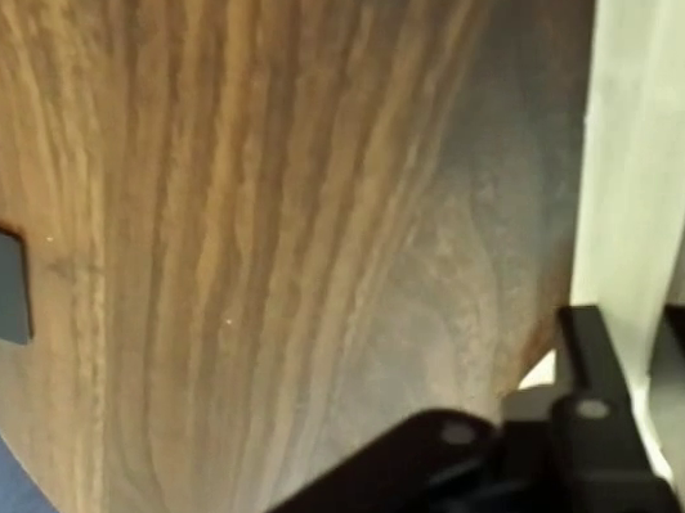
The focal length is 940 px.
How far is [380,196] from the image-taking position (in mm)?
189

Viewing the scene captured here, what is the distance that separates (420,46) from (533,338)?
0.268 ft

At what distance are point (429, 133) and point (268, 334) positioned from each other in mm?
87

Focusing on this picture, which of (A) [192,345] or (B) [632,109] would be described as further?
(A) [192,345]

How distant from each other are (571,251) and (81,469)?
0.216m

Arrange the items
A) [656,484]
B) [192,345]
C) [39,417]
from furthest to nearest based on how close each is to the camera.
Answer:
[39,417], [192,345], [656,484]

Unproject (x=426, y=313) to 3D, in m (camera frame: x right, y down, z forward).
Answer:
(0.020, 0.013, 0.215)

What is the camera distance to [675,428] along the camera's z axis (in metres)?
0.147

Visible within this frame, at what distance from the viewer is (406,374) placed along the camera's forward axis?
236 mm

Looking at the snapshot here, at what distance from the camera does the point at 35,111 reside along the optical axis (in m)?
0.198

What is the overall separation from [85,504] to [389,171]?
23.2cm

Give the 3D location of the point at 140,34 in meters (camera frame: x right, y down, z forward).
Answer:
(-0.035, -0.040, 0.174)

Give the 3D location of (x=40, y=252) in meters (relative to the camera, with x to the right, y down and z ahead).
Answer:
(-0.072, -0.001, 0.238)

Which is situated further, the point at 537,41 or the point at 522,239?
the point at 522,239

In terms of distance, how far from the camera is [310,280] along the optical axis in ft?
0.715

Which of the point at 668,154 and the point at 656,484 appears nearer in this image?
the point at 656,484

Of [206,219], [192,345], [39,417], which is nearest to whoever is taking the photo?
[206,219]

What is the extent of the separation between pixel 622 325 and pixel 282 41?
79 millimetres

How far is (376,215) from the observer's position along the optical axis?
0.194m

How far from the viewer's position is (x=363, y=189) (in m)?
0.190

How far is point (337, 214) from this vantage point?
7.76 inches

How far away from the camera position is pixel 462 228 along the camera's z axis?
0.190m
